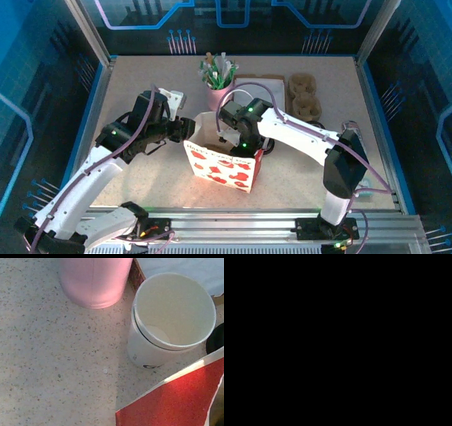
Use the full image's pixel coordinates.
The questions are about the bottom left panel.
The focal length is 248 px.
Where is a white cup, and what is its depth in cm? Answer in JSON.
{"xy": [170, 319], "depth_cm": 32.6}
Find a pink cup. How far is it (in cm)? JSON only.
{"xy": [96, 262], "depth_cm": 28.2}
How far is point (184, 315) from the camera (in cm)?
30.0
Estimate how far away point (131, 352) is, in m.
0.329
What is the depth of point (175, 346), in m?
0.243
